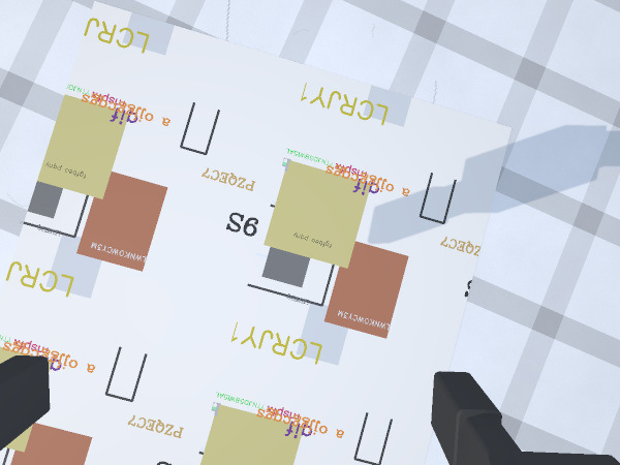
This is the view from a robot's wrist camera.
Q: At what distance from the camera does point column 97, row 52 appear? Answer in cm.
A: 20.5 centimeters
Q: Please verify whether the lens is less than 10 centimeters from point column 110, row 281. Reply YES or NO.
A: NO
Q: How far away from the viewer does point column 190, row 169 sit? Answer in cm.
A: 20.5 centimeters
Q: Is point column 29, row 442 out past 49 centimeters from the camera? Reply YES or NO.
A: NO
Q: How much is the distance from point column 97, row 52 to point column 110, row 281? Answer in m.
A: 0.108 meters
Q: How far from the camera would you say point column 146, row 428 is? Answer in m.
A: 0.200 meters
